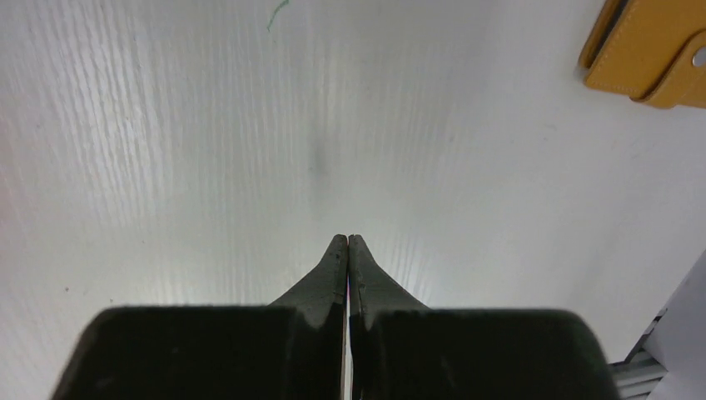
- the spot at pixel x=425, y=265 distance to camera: 0.238 meters
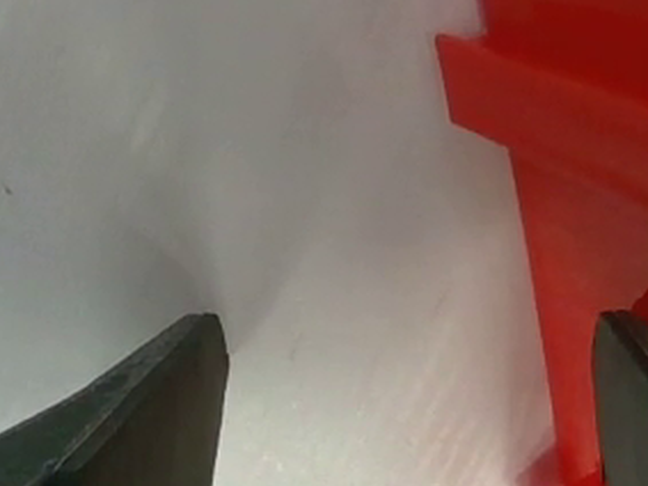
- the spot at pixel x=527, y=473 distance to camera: 0.187 meters
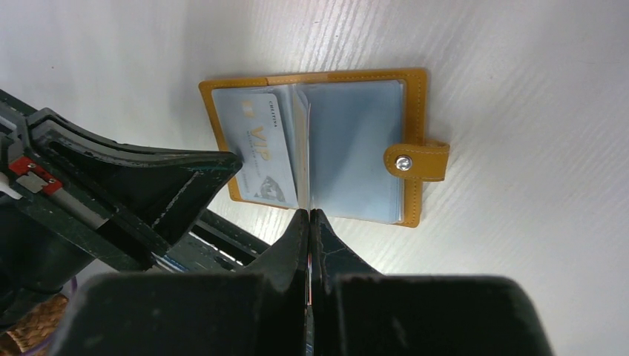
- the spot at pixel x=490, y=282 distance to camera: 0.033 meters
